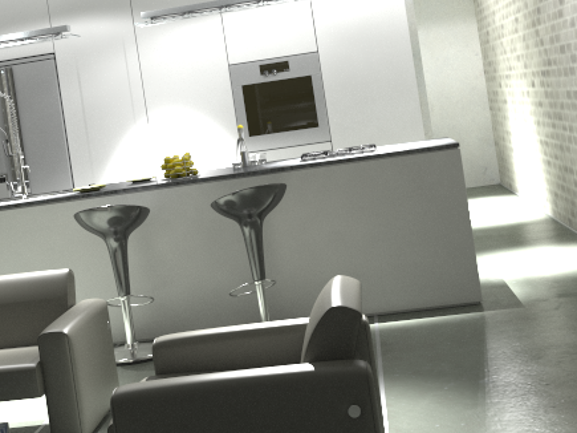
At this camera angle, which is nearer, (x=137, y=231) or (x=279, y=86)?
(x=137, y=231)

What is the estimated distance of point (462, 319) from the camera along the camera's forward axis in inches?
274

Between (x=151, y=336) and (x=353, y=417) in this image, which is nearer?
(x=353, y=417)

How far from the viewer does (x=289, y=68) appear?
913cm

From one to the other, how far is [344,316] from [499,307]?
349 cm

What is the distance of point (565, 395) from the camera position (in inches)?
203

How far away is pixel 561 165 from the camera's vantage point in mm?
10020

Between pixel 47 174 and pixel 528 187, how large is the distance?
528cm

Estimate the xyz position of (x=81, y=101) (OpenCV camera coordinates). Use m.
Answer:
(-1.65, -0.91, 9.25)

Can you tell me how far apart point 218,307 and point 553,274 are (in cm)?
226

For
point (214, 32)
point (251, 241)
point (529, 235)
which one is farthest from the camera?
point (529, 235)

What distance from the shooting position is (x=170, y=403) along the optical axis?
12.4 ft

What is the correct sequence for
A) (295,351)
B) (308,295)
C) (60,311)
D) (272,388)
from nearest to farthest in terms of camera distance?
(272,388) → (295,351) → (60,311) → (308,295)

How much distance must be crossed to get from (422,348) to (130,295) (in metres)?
1.77

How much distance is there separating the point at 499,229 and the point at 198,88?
10.2ft

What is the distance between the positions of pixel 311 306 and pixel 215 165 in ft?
7.21

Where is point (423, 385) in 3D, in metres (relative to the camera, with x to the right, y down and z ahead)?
(0.61, 0.77, 5.59)

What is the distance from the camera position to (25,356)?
17.2 ft

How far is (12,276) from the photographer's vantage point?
19.1ft

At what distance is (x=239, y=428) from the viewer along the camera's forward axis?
3758 mm

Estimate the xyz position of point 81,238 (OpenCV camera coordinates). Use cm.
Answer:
(-131, 14, 743)

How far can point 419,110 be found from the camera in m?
9.11

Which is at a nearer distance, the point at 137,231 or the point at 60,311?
the point at 60,311
